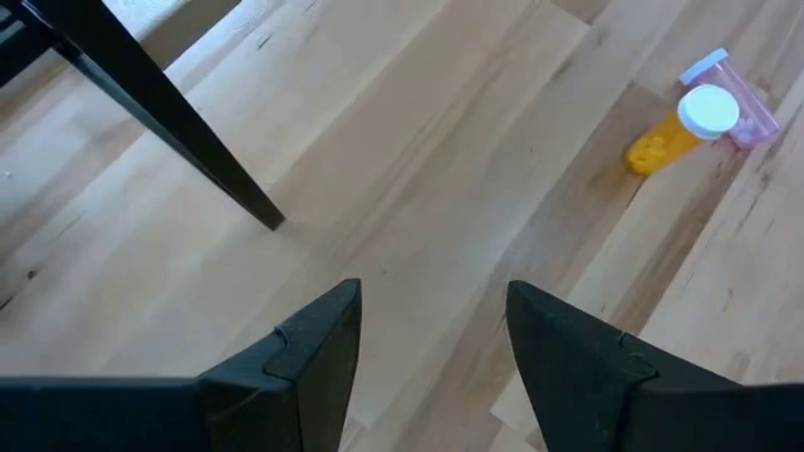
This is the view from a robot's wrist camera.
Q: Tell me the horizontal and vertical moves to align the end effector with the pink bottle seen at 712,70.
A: Right 7.3 in, up 2.5 in
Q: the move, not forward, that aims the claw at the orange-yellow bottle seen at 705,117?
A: Right 5.5 in, up 1.6 in
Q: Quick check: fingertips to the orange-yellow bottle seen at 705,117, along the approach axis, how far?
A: 4.4 in
